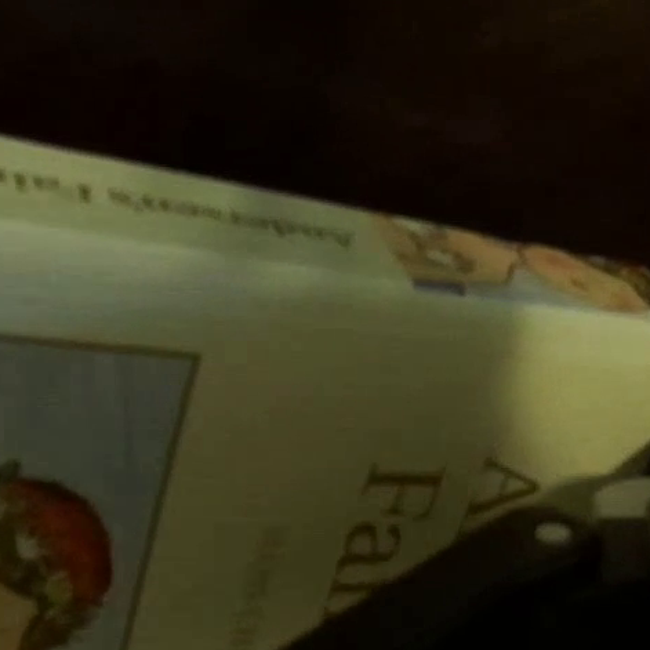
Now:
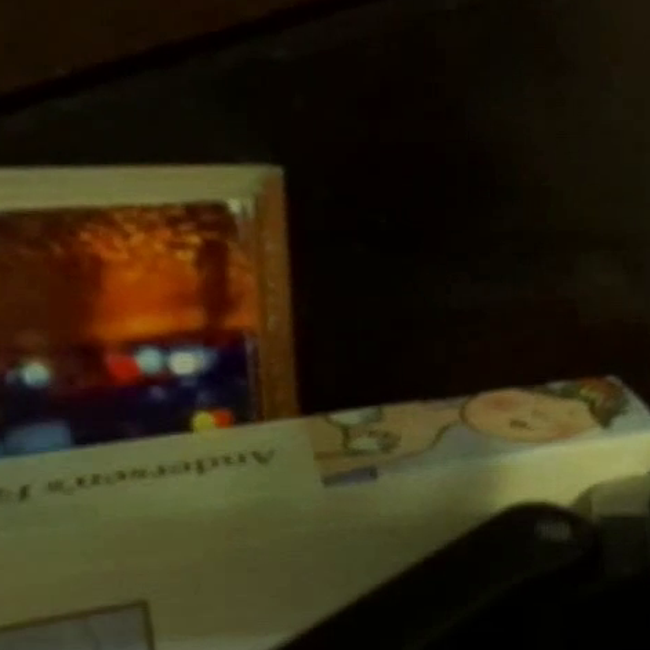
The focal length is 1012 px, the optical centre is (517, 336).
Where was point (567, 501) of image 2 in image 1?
moved
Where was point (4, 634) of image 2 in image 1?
moved
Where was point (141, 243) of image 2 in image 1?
out of view
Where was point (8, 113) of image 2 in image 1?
out of view
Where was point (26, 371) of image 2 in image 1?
out of view
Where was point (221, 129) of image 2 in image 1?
out of view
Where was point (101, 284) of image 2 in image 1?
out of view
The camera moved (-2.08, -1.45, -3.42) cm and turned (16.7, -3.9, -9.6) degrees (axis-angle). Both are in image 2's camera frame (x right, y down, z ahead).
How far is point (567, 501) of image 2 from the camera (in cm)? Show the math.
Match in image 1: it moved, so can't triangulate
Depth ≈ 14.2 cm
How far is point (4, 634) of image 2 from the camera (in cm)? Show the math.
Match in image 1: it moved, so can't triangulate
Depth ≈ 12.0 cm
